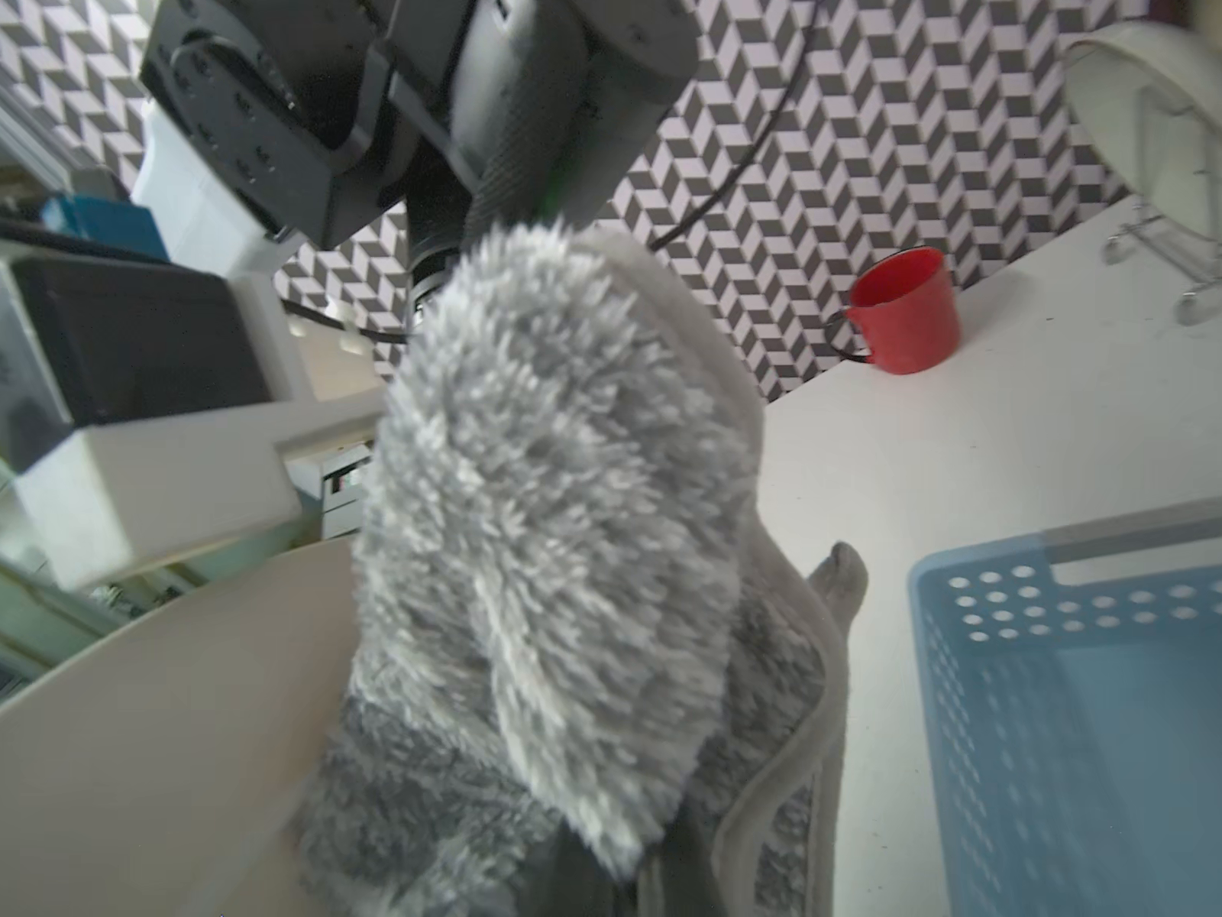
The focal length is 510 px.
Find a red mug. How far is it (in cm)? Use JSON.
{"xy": [901, 313], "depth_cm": 48.9}
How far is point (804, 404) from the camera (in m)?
0.594
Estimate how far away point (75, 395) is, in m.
0.074
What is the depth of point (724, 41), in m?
0.474
